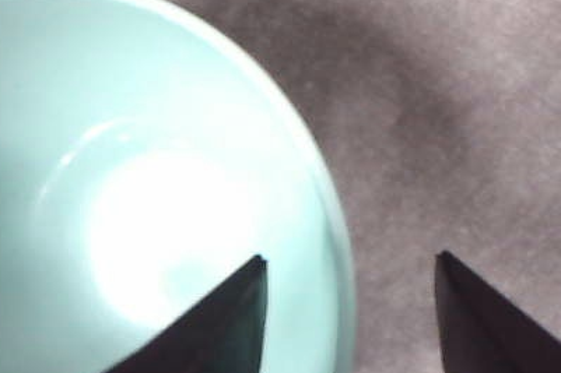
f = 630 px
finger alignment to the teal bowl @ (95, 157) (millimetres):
left by 65, up by 6
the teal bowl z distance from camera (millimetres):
162
